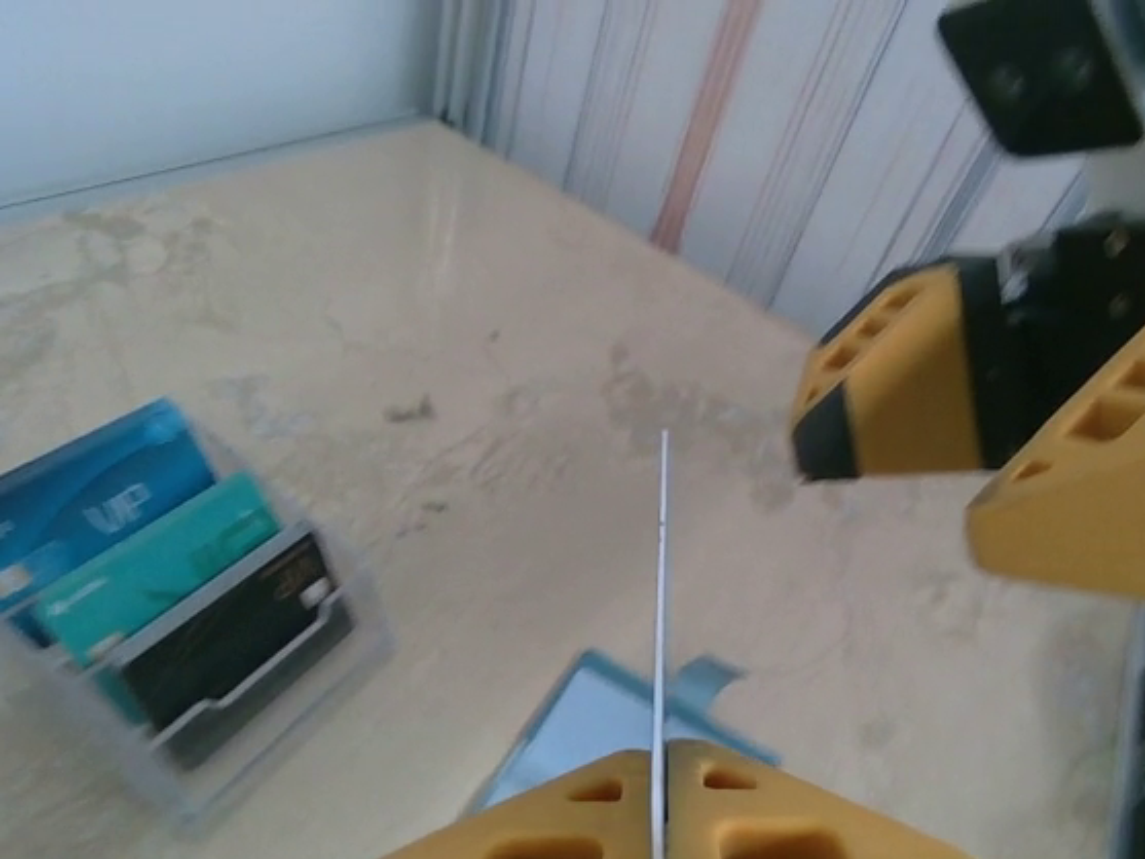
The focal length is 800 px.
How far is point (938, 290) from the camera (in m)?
0.206
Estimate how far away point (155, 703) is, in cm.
27.6
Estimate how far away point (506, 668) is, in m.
0.368
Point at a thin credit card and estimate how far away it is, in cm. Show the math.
Position in the image: (93, 607)
Edges: (136, 535), (181, 601)
Span in pixels = √((181 - 136)² + (601 - 535)²) = 80 px
Actual span ≈ 2.9 cm
Distance = focal length × actual span / span in pixels = 800 × 2.9 / 80 = 29.0 cm
